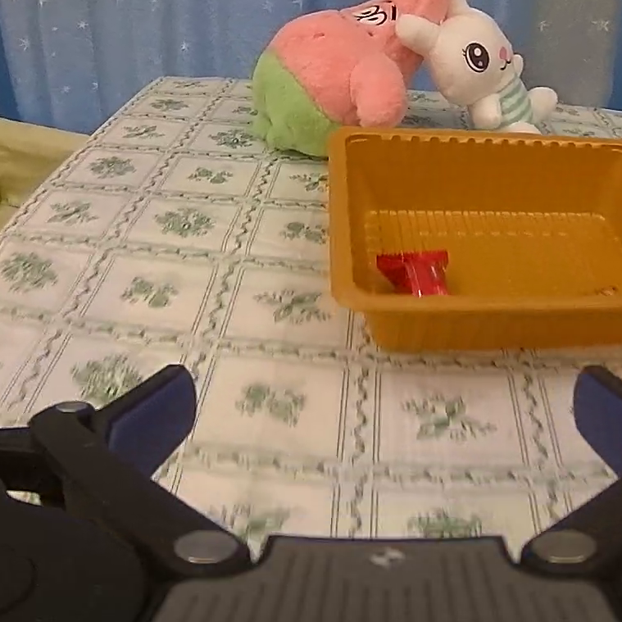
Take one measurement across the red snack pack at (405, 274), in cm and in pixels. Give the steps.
Real span ~ 4.2 cm
Opposite edges: (382, 275), (445, 273)
Span in the image = sqrt((445 - 382)**2 + (275 - 273)**2) = 63 px
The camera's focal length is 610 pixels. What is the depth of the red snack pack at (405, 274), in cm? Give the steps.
Depth = focal length * real span / span in the image = 610 * 4.2 / 63 = 40.7 cm
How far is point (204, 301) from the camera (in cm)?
39.8
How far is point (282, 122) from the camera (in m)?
0.557
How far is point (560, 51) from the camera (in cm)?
78.8
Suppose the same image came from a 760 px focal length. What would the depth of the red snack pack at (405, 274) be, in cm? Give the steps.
Depth = focal length * real span / span in the image = 760 * 4.2 / 63 = 50.7 cm
